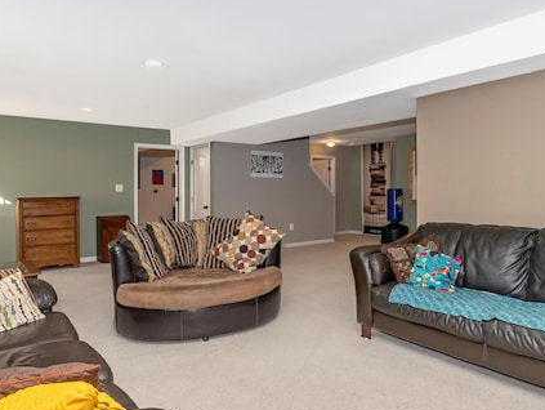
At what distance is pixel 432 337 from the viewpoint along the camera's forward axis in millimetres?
3014

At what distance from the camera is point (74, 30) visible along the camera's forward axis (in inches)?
124

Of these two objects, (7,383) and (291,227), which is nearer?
(7,383)

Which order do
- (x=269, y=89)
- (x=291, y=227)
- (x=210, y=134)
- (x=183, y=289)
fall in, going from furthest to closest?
(x=291, y=227)
(x=210, y=134)
(x=269, y=89)
(x=183, y=289)

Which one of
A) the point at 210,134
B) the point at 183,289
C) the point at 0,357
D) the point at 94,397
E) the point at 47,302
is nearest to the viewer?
the point at 94,397

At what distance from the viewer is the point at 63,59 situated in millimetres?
3879

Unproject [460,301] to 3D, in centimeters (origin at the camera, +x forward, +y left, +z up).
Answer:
(291, -128, -65)

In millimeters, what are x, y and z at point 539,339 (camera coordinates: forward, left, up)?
(2369, -1494, -752)

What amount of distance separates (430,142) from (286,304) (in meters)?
2.25

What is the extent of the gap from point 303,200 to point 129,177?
3336 millimetres

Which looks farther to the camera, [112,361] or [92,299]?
[92,299]

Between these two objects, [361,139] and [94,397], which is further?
[361,139]

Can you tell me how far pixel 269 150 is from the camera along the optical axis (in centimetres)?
846

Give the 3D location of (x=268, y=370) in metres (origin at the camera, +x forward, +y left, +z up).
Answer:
(2.98, 0.02, -1.10)

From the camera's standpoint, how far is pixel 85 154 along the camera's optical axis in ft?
24.5

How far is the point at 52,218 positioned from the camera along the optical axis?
6.78 meters

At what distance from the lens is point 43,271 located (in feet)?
22.2

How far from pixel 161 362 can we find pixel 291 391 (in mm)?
1034

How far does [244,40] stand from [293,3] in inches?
30.1

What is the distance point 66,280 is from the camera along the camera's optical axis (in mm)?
6080

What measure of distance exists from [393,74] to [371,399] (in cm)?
260

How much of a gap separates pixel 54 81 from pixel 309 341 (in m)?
3.66

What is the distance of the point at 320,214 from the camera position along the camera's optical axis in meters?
9.23
